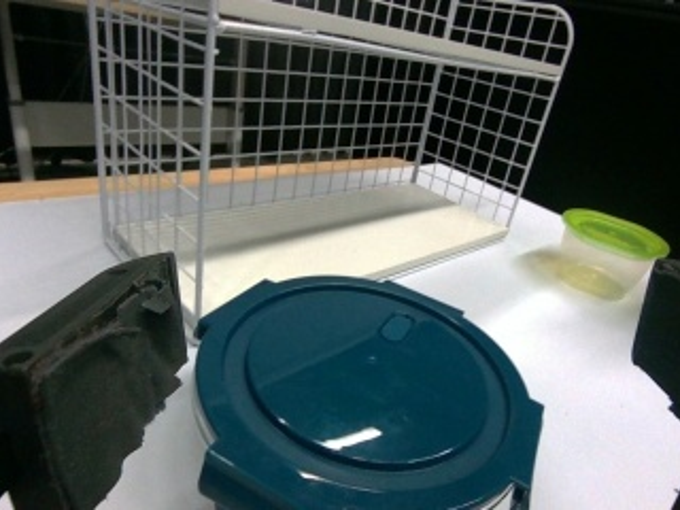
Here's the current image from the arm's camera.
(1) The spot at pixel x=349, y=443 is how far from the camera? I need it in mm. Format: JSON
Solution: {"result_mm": 163}
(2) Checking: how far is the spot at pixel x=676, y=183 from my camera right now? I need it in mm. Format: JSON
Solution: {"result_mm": 1035}
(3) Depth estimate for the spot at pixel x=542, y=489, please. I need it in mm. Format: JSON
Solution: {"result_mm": 241}
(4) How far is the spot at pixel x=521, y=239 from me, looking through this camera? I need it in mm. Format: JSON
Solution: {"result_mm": 561}
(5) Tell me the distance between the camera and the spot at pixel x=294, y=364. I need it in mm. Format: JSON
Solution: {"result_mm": 196}
